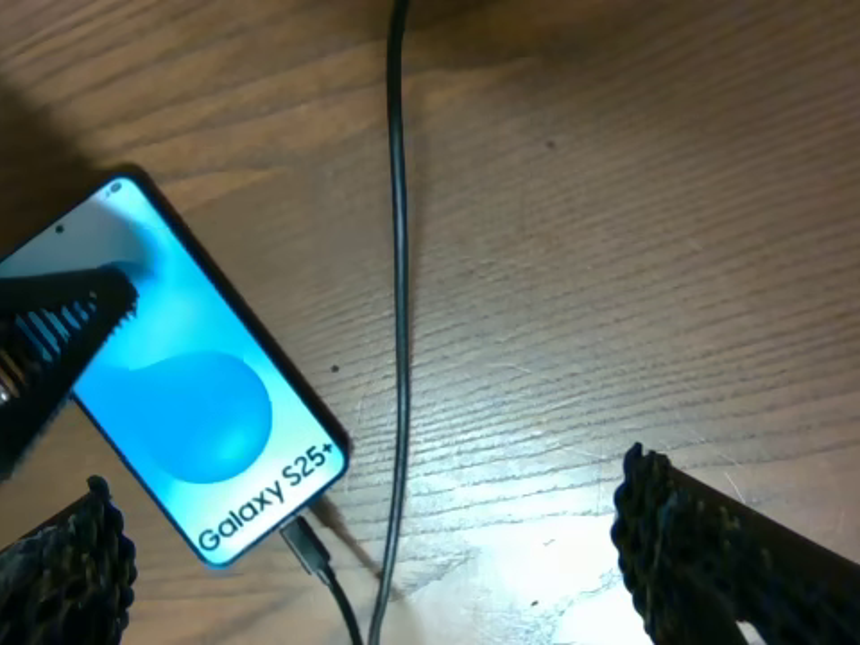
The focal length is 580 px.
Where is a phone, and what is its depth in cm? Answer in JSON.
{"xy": [217, 423], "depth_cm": 25.3}
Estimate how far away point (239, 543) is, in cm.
25.9
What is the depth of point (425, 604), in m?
0.26
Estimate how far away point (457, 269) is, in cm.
22.5
